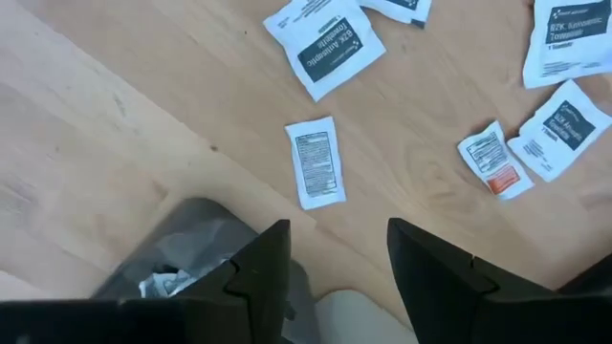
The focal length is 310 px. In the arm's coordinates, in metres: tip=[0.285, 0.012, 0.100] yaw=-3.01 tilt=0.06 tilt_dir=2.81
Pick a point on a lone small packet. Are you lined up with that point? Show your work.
Lone small packet: pixel (315, 162)
Spot straight below the gripper: (315, 146)
Offset right in the image ≈ -0.001 m
Offset up in the image ≈ -0.012 m
Image right, in the arm's axes = (cos(yaw), sin(yaw)) = (cos(-3.01), sin(-3.01)) = (-0.991, -0.131)
Image up, in the arm's axes = (-sin(yaw), cos(yaw)) = (0.131, -0.991)
Move = offset right * image right + offset up * image up = -0.001 * (-0.991, -0.131) + (-0.012) * (0.131, -0.991) = (-0.001, 0.012) m
Target = tip + move = (0.285, 0.012) + (-0.001, 0.012) = (0.284, 0.024) m
Distance to move = sqrt((-0.001)^2 + 0.012^2) = 0.012 m
Lined up (within 0.02 m)? 0.012 < 0.02, so yes
